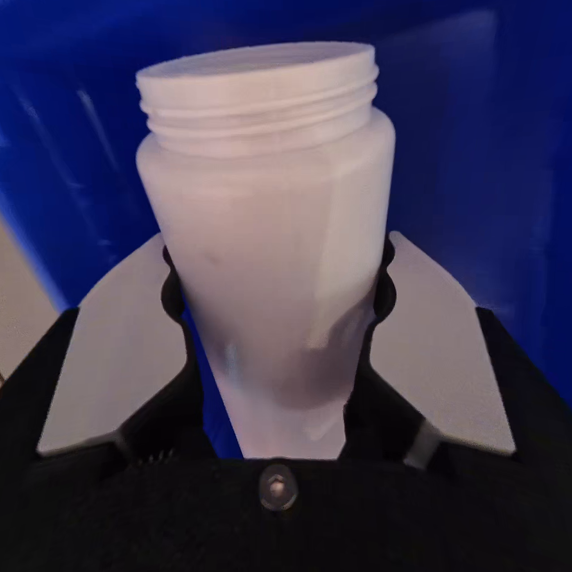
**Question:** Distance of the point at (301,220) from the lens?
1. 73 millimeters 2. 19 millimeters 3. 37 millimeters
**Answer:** 1. 73 millimeters

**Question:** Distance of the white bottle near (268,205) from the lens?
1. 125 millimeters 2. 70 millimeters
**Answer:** 2. 70 millimeters

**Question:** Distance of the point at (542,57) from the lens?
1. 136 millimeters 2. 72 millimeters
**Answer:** 1. 136 millimeters

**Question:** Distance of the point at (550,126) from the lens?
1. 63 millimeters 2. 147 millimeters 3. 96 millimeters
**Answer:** 2. 147 millimeters

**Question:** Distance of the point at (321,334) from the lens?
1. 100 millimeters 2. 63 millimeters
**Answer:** 1. 100 millimeters

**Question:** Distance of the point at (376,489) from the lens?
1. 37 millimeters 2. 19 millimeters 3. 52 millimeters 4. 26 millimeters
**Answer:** 3. 52 millimeters

